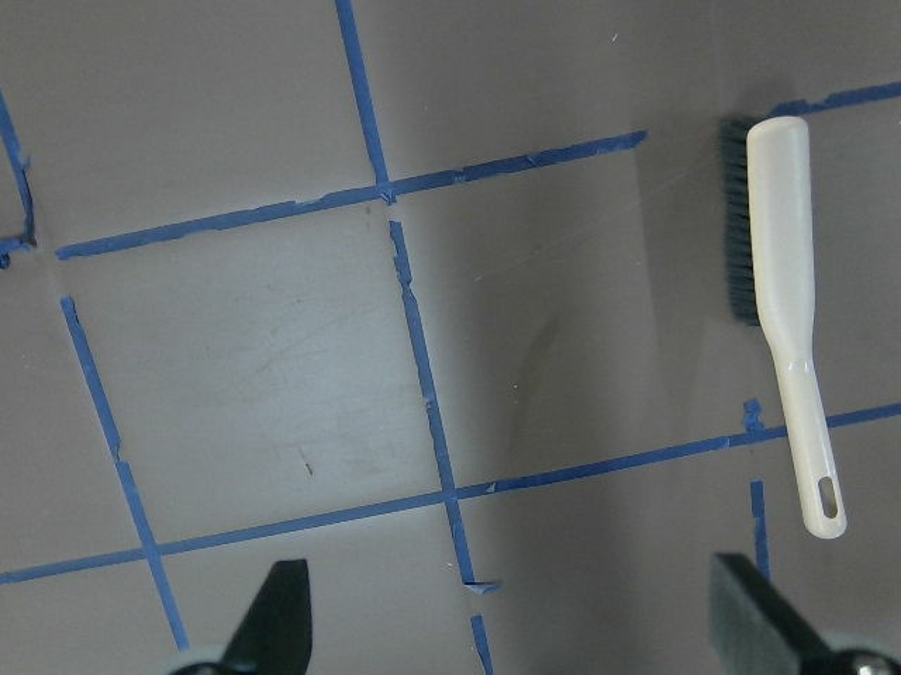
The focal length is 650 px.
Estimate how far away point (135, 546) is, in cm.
51.9
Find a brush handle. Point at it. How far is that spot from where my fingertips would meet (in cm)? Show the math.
Where the fingertips would meet: at (504, 573), depth ≈ 16.0 cm
Brush handle: at (777, 141), depth ≈ 40.9 cm
Ahead = object depth − fingertip depth = 40.9 − 16.0 = 24.9 cm
Right of the fingertips ≈ 19.0 cm
Down from the fingertips ≈ -18.1 cm
Straight-line distance = √(ahead² + right² + down²) = √(24.9² + 19.0² + (-18.1)²) = 36.2 cm
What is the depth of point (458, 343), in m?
0.486
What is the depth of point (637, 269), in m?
0.475
